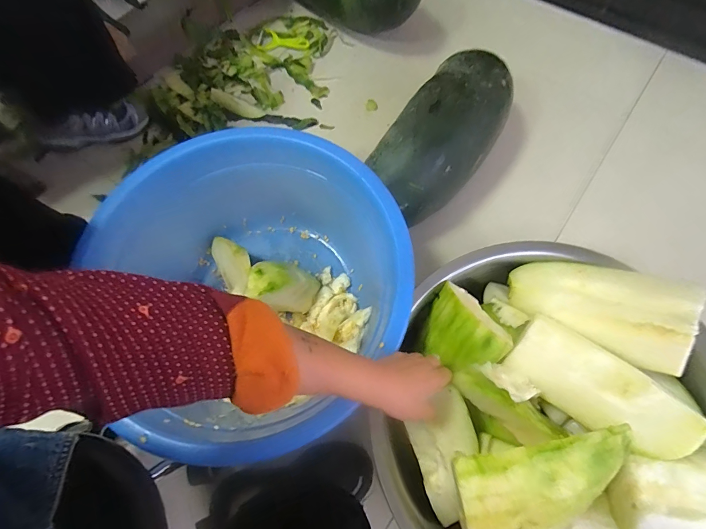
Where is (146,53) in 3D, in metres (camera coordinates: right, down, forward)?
(-0.478, -0.489, 0.864)

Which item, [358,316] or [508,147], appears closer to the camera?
[358,316]

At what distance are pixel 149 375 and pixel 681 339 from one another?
590 mm

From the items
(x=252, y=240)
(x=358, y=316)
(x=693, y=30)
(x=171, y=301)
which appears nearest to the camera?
(x=171, y=301)

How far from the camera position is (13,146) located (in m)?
0.821

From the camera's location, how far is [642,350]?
0.497m

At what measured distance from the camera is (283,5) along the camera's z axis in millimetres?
975

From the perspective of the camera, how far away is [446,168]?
0.639 metres

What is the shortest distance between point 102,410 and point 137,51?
92.3 cm

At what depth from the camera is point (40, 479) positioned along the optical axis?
32.7 centimetres

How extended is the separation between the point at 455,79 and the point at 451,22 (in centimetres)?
43.5

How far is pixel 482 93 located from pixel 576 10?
1.801 ft

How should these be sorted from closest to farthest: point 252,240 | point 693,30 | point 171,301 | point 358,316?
point 171,301
point 358,316
point 252,240
point 693,30

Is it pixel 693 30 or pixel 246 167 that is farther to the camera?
pixel 693 30

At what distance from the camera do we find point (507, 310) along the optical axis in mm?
577

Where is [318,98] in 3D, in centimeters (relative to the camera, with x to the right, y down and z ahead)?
(-8.1, -39.4, 88.7)

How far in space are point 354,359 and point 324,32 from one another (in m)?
0.888

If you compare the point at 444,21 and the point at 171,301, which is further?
the point at 444,21

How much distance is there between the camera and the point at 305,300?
0.668 m

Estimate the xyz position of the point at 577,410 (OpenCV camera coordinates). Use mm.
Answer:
(296, 192, 492)

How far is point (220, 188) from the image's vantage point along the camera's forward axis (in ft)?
2.234

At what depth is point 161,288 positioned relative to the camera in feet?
0.877

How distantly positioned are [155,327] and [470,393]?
386 millimetres
